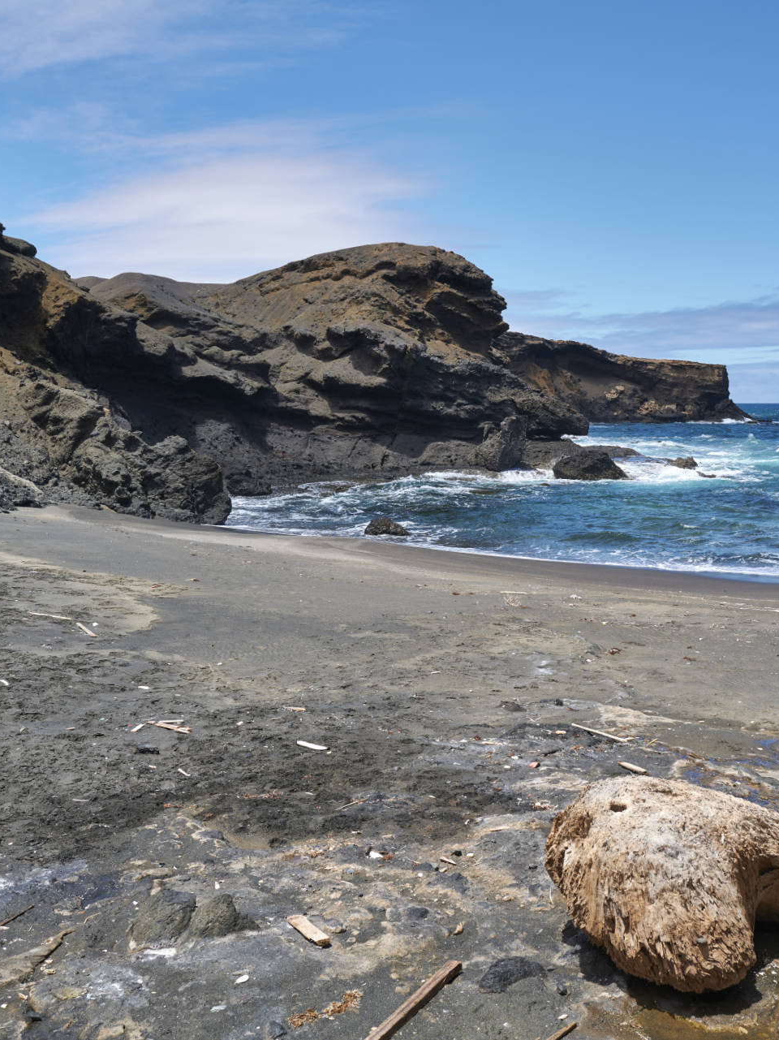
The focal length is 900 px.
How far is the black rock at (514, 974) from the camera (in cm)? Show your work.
Edge pixels: (481, 988), (538, 964)
Real size ≈ 21.4 cm
Size in the image = √((538 − 481)² + (988 − 964)²) = 62 px
Distance from the camera = focal length × real size / size in the image = 900 × 21.4 / 62 = 310.6 cm
